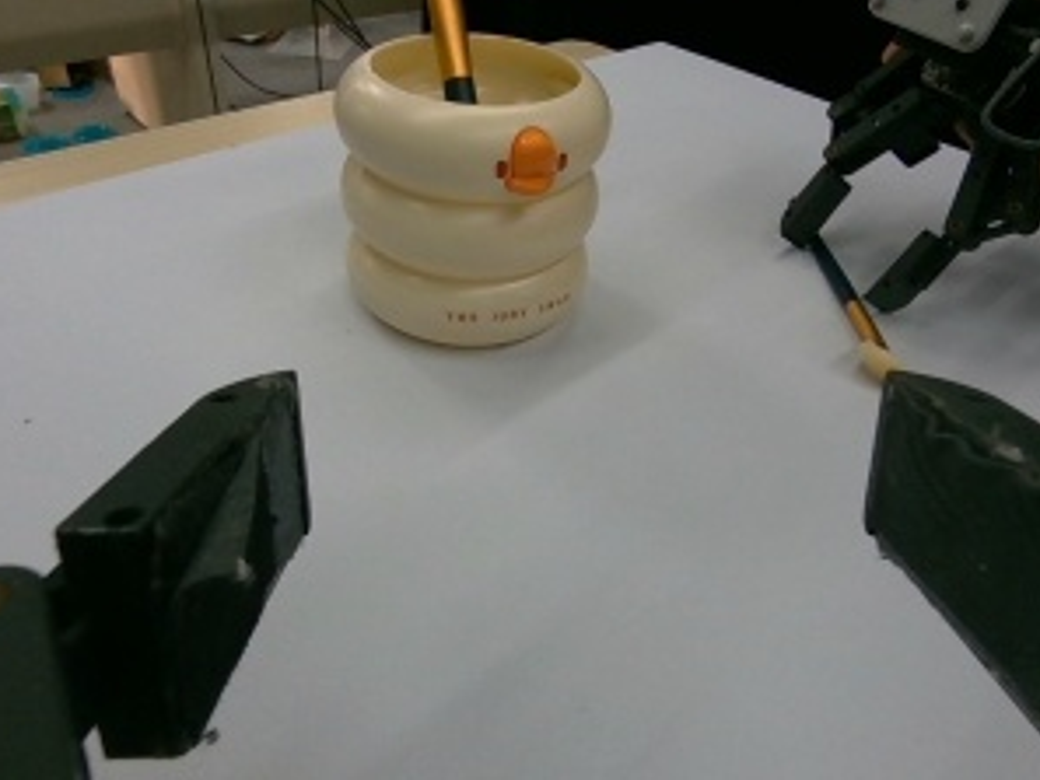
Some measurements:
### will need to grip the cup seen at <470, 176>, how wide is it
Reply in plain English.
Side to side, the width of the cup seen at <470, 176> is about 9.7 cm.

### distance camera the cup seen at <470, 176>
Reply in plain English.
The cup seen at <470, 176> lies at roughly 25.5 cm from the camera.

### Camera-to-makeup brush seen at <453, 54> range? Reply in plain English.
Measured from the camera, the makeup brush seen at <453, 54> is 29.9 cm away.

